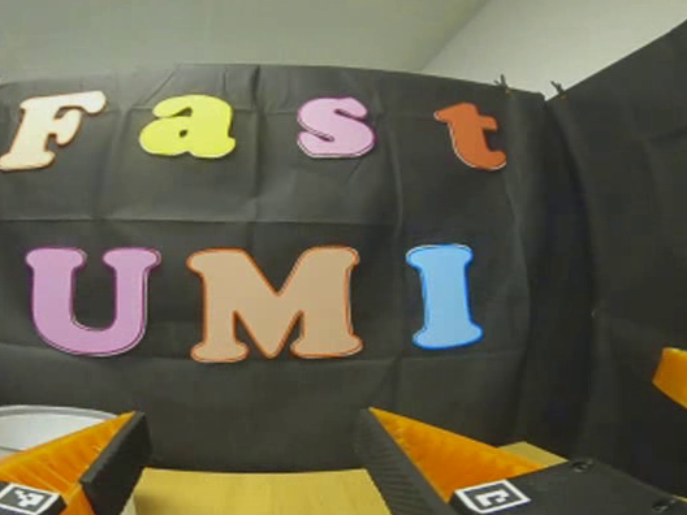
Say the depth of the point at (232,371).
Roughly 566 millimetres.

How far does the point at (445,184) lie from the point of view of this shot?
Estimated at 696 millimetres.

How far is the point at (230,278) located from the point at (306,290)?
~114 millimetres

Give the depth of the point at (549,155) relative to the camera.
I'd say 794 millimetres.

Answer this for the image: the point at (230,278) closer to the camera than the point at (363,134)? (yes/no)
Yes.

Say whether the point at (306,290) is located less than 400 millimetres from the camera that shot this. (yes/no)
No.

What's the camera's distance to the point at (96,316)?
It's roughly 532 millimetres from the lens.

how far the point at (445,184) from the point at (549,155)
Around 311 millimetres, point to point.

